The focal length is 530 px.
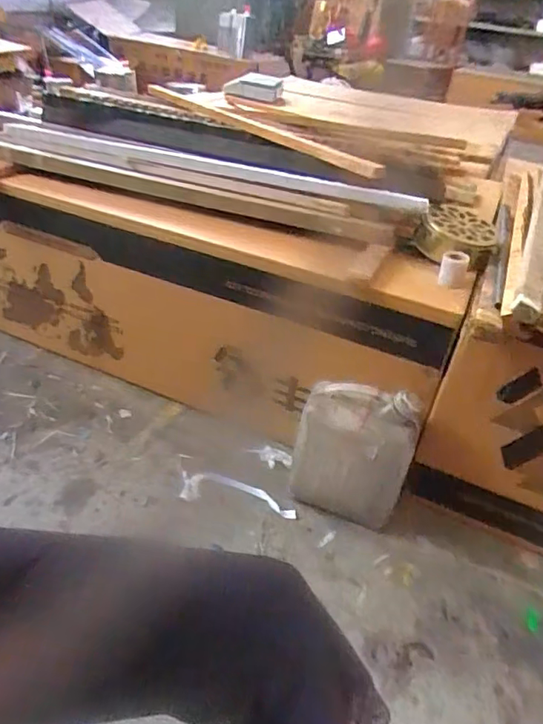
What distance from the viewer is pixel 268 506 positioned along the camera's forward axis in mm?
1033

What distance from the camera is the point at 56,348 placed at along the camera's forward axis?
1310 mm

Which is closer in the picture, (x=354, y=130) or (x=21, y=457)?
(x=21, y=457)

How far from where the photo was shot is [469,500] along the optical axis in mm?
1011

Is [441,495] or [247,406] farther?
[247,406]

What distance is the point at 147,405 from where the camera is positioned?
122.2cm

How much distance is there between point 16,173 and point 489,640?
1282 millimetres

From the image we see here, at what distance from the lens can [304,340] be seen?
3.307ft

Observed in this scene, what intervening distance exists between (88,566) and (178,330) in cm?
71.5

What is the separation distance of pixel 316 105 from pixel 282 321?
5.274 ft

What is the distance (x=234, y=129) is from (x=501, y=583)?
1.100 metres

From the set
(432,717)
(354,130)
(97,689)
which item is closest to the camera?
(97,689)

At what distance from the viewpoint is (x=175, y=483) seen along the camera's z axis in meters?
1.055

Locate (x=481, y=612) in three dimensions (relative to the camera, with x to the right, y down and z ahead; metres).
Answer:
(0.354, 0.422, 0.914)

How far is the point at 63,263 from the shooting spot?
1159mm

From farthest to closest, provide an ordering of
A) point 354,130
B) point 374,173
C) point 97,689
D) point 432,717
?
point 354,130
point 374,173
point 432,717
point 97,689

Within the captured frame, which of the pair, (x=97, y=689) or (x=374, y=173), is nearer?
(x=97, y=689)

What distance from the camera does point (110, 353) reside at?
123.0cm

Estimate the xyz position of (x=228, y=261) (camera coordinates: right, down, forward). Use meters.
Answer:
(-0.081, -0.189, 0.984)

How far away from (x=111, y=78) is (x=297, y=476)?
2006 millimetres

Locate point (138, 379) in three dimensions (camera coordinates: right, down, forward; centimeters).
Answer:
(-31.4, 4.0, 124.1)

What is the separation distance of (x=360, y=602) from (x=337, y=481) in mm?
201

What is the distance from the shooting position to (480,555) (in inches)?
40.03
